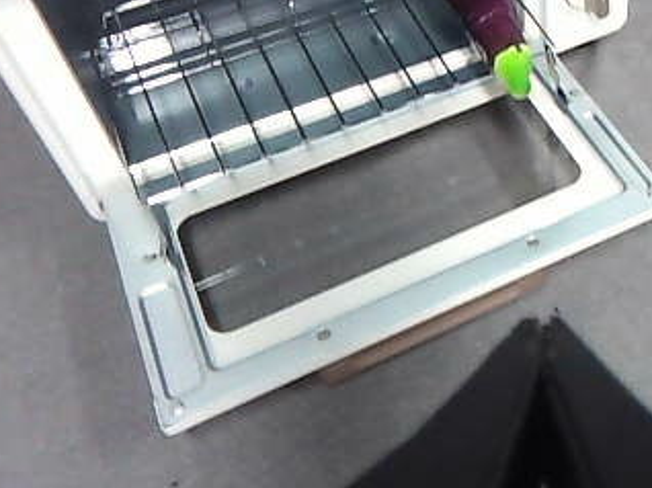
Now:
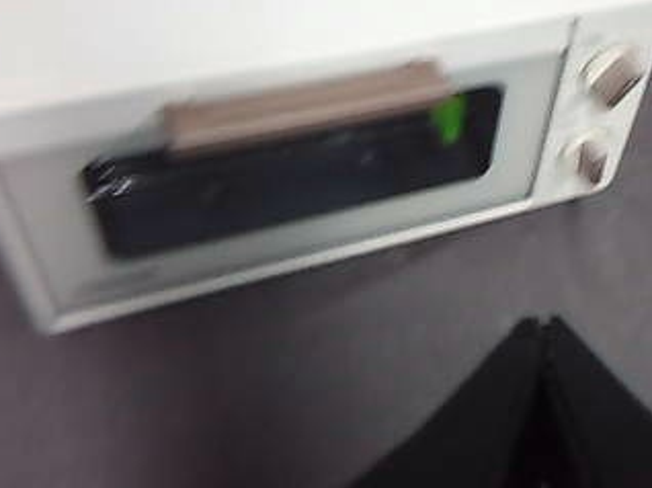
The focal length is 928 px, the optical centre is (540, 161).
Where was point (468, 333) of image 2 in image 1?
[500, 178]
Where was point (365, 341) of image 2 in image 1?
[401, 197]
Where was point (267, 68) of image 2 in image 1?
out of view
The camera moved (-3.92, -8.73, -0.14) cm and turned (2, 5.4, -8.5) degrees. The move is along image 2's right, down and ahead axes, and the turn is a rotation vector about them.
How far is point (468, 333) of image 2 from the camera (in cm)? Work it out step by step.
Same point in image 1: (500, 178)
Lens distortion: small
Corrected for the turn = (500, 178) rotated by (-2, -5.4, 8.5) degrees = (407, 198)
Shift in y = 198 − 333 = -135 px
Pixels from centre = 198 − 161 = 37 px
Depth = (focal length × move down − pixels from centre × move ahead) ÷ shift = (928 × (-8.73) − 37 × (-0.14)) ÷ (-135) = (-8101.44 − (-5.18)) ÷ (-135) = -8096.26 ÷ (-135) = 60.0 cm
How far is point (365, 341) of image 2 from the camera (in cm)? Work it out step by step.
Same point in image 1: (401, 197)
Lens distortion: small
Corrected for the turn = (401, 197) rotated by (-2, -5.4, 8.5) degrees = (304, 202)
Shift in y = 202 − 341 = -139 px
Pixels from centre = 202 − 161 = 41 px
Depth = (focal length × move down − pixels from centre × move ahead) ÷ shift = (928 × (-8.73) − 41 × (-0.14)) ÷ (-139) = (-8101.44 − (-5.74)) ÷ (-139) = -8095.7 ÷ (-139) = 58.2 cm
